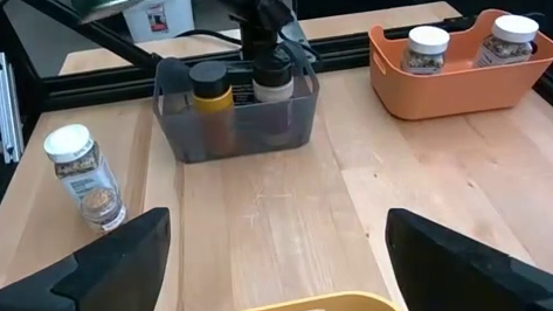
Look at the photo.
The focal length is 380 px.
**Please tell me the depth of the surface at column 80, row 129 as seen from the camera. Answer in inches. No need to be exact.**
14 inches.

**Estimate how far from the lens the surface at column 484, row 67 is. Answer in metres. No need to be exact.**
0.50 metres.

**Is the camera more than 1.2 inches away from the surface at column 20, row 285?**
Yes.

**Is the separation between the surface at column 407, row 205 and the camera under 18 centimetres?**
No.

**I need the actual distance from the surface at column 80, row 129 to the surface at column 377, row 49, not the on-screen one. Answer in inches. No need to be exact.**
15 inches.

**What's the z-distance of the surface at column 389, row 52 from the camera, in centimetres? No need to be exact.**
57 centimetres.

